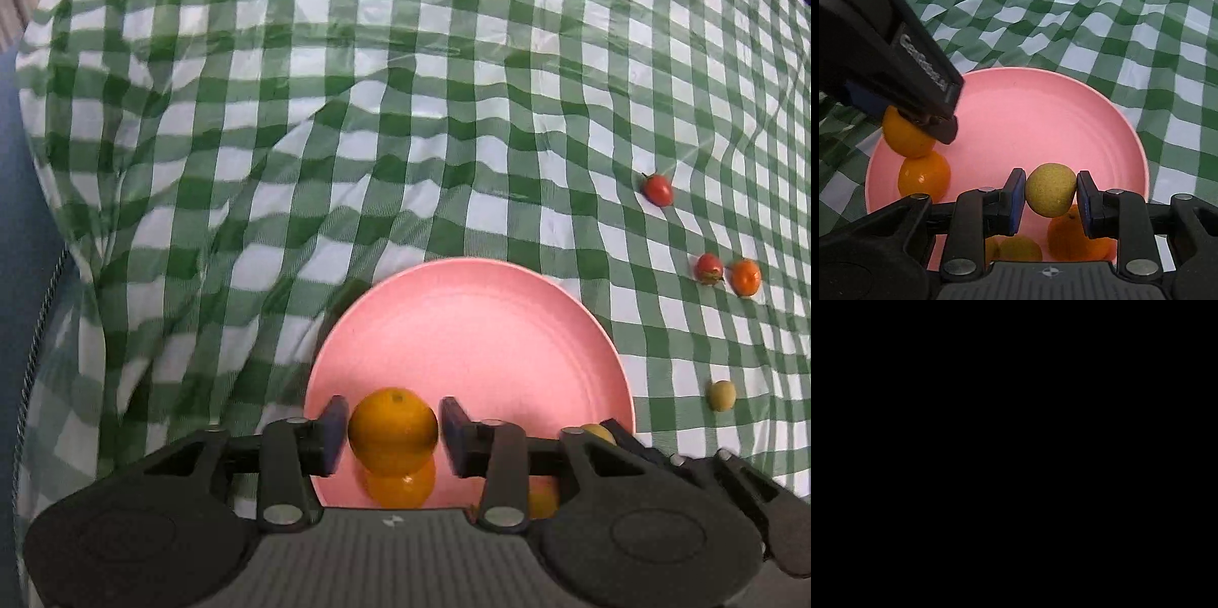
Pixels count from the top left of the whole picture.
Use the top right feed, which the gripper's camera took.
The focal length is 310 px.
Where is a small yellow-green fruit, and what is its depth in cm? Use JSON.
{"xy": [1051, 196], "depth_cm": 12.6}
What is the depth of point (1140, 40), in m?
0.33
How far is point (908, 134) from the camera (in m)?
0.17
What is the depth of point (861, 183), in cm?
20.7
